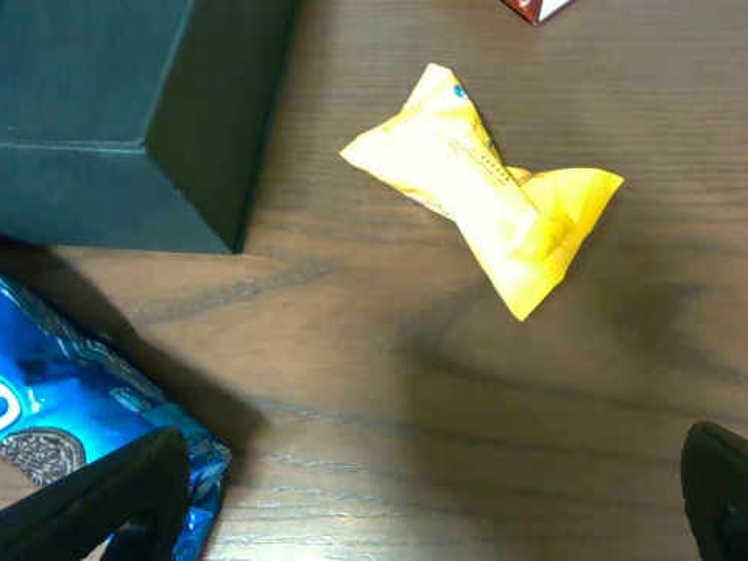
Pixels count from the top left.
Would sliding the blue Oreo packet at (38, 388) leftward in the image start closing the horizontal gap to the yellow wrapper at (522, 215)?

no

Coming at the blue Oreo packet at (38, 388) from the side nearest the gripper: is that from the left or right in the image?

right

